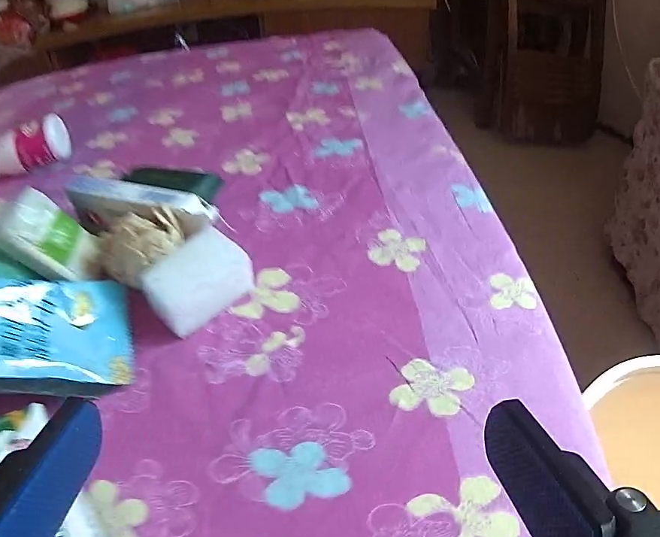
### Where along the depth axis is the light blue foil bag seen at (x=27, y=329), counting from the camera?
Approx. 20.3 cm.

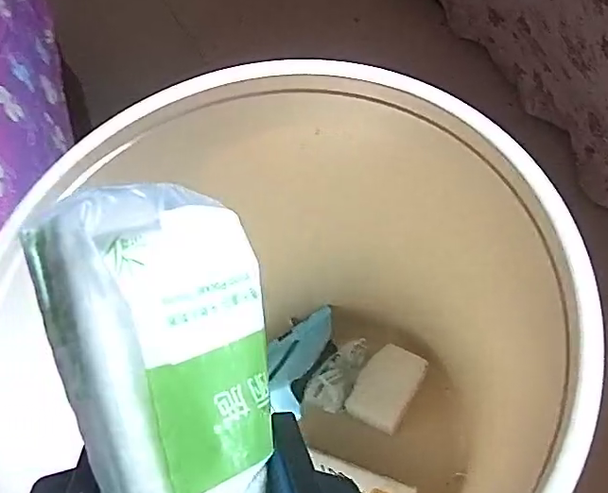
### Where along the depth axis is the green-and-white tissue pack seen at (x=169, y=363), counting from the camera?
Approx. 8.7 cm.

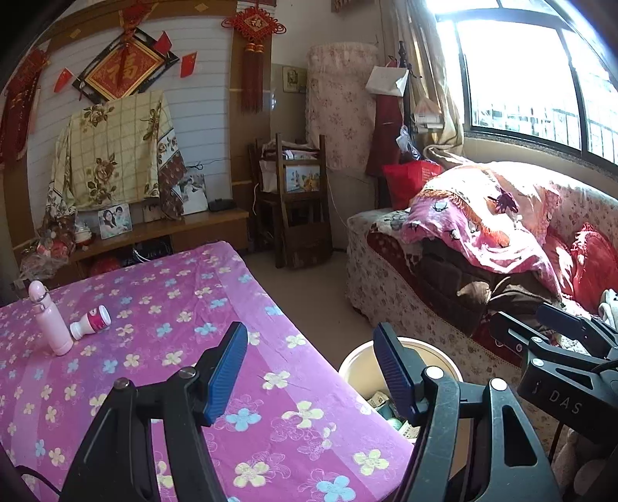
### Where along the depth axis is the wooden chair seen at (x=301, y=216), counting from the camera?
Approx. 167.3 cm.

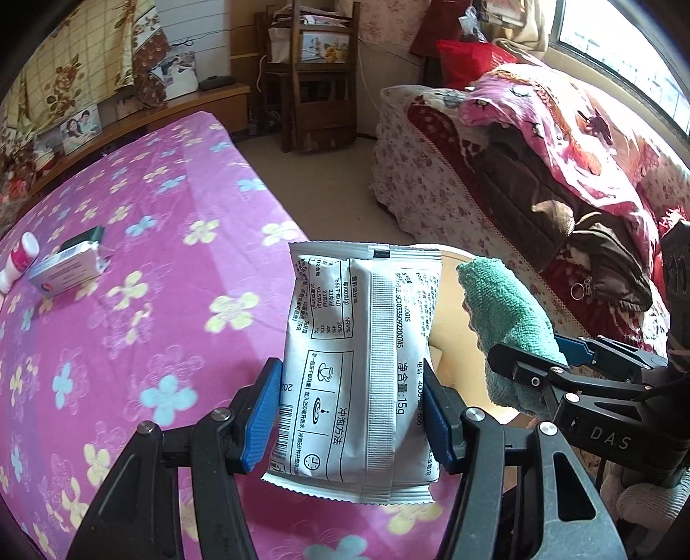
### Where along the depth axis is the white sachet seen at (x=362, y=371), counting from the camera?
Approx. 10.0 cm.

